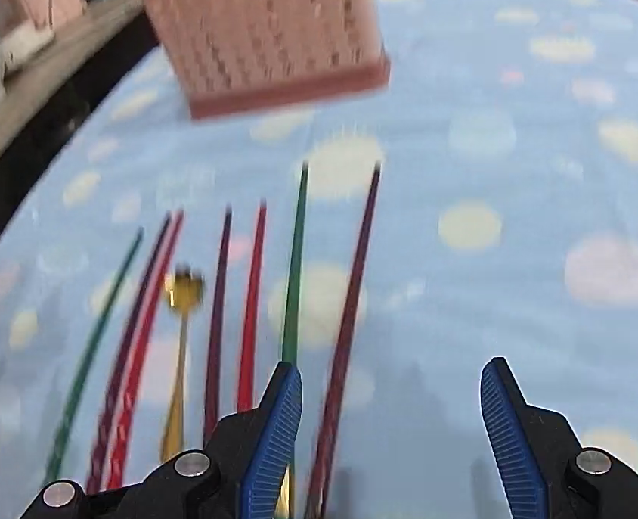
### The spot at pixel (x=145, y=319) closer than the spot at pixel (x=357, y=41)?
Yes

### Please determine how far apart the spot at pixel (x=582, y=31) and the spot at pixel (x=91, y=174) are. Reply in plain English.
The distance is about 50.3 cm.

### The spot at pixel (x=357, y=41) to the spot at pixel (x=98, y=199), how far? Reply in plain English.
Best guess: 25.8 cm.

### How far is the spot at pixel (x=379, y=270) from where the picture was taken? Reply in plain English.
The spot at pixel (x=379, y=270) sits about 24.9 cm away.

